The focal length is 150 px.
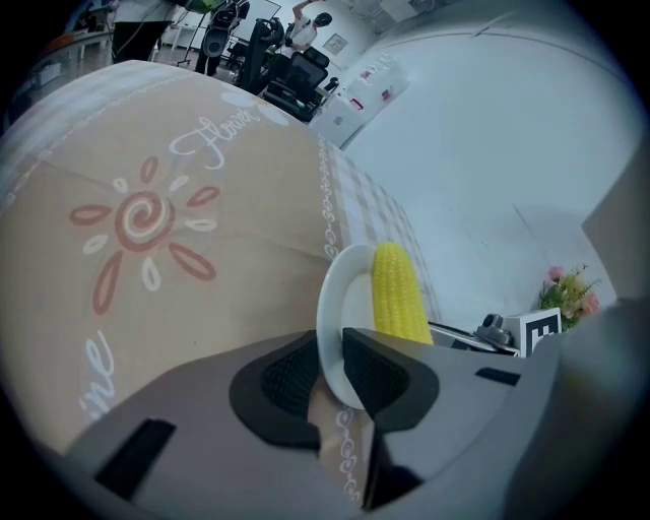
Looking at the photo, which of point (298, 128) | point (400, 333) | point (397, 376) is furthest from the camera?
point (298, 128)

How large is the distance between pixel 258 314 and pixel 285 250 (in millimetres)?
54

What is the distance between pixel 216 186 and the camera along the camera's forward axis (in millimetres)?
102

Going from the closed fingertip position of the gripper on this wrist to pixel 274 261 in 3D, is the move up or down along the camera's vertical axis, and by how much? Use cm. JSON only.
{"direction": "up", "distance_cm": 4.7}

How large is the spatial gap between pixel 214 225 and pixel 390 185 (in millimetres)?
682

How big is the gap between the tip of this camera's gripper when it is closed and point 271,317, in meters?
0.048

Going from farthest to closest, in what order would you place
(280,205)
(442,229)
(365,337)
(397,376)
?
(442,229), (280,205), (365,337), (397,376)

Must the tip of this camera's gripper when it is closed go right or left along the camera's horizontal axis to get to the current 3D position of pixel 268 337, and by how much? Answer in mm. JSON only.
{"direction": "left", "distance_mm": 44}

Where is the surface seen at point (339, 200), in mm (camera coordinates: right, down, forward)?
(20, -77, 216)

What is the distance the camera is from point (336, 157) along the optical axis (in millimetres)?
293

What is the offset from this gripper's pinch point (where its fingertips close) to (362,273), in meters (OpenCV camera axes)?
(0.025, -0.035, 0.028)

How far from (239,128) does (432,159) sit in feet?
2.084

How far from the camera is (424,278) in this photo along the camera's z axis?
33.9 cm

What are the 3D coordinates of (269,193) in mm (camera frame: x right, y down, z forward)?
(-54, -57, 136)

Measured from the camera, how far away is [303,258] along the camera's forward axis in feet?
0.429

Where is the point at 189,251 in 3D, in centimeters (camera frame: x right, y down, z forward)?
(-8.3, -0.1, 7.5)

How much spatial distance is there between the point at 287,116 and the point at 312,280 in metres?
0.332

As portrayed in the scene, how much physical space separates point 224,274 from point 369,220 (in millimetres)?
227

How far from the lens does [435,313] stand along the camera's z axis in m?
0.305

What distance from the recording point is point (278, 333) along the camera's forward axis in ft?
0.300

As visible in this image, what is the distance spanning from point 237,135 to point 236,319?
0.632ft

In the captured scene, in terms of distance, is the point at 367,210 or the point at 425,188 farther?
the point at 425,188

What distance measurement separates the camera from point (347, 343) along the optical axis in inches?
3.70

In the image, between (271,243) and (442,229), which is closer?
(271,243)

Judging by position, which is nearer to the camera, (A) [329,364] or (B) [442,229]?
(A) [329,364]

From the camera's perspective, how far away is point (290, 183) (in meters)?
0.162

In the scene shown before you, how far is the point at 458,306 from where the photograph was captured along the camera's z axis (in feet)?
1.001
